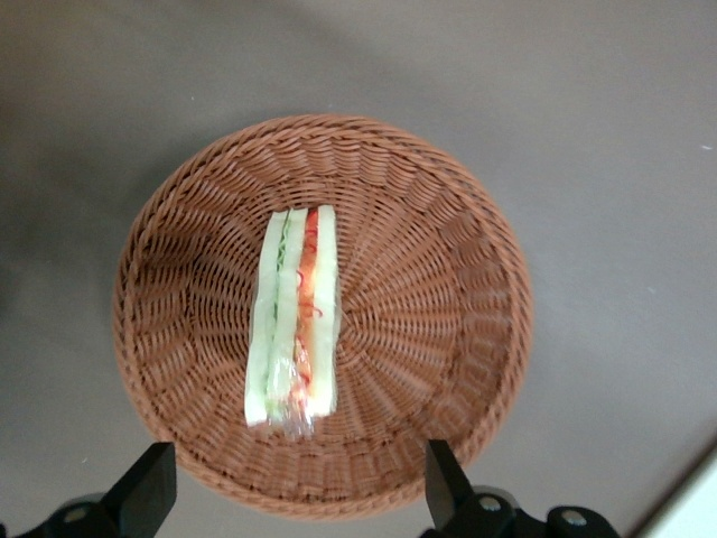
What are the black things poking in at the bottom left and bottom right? They look like the two fingers of a gripper.
Find the distance between the point at column 459, row 278 and the camera. Give it in cm. 34.1 centimetres
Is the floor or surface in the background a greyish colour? Yes, the background surface is grey.
What's the camera's distance to the point at column 533, row 442 (cm)? 38.2 centimetres
Is the camera more than 10 centimetres away from the shallow basket seen at column 448, row 281? yes
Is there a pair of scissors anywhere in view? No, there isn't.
Based on this photo, what's the distance between the shallow basket seen at column 448, row 281 and the point at column 242, row 502 (cm)? 22.8 centimetres
